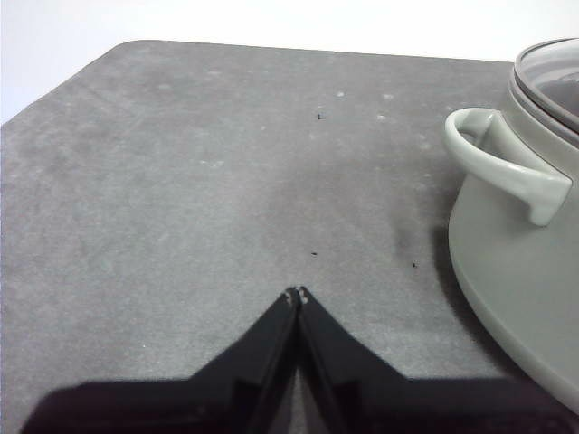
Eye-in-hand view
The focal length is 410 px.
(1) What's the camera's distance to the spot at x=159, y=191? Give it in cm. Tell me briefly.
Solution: The depth is 35.5 cm.
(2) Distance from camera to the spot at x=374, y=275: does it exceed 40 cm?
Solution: No.
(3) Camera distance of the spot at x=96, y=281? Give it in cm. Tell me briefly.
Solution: The spot at x=96, y=281 sits about 27.0 cm away.
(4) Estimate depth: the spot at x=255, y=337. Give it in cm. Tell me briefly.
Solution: It's about 9.5 cm away.
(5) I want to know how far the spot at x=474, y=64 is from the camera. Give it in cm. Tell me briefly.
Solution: 69.2 cm.
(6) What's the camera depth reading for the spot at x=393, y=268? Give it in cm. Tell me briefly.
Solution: Looks like 29.4 cm.
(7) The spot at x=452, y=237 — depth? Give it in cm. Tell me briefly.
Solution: About 25.9 cm.
